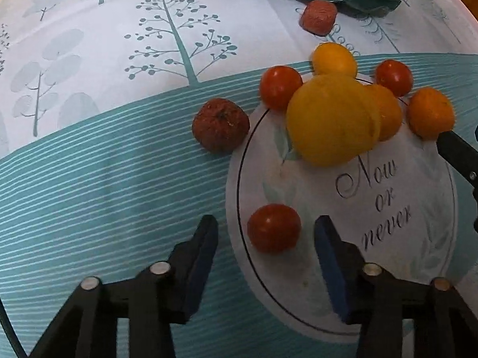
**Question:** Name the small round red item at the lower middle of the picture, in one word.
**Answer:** Tomato

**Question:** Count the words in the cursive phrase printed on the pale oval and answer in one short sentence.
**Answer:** There are three words in the phrase.

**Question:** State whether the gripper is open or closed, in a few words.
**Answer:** The gripper is open.

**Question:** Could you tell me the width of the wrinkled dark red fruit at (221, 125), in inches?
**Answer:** 1.2

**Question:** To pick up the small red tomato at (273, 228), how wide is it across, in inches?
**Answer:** 1.1

